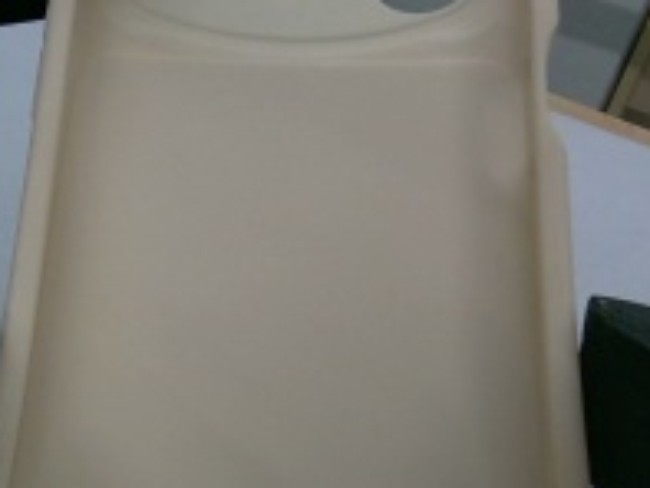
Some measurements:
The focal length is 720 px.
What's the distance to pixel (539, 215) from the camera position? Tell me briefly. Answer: Pixel (539, 215) has a depth from the camera of 0.101 m.
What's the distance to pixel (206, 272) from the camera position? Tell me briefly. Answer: Pixel (206, 272) has a depth from the camera of 0.097 m.
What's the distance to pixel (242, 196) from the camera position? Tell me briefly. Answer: Pixel (242, 196) has a depth from the camera of 0.104 m.
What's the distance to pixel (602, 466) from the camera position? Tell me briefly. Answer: Pixel (602, 466) has a depth from the camera of 0.088 m.
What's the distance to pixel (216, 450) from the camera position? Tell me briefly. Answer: Pixel (216, 450) has a depth from the camera of 0.085 m.
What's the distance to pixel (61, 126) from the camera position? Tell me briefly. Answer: Pixel (61, 126) has a depth from the camera of 0.100 m.
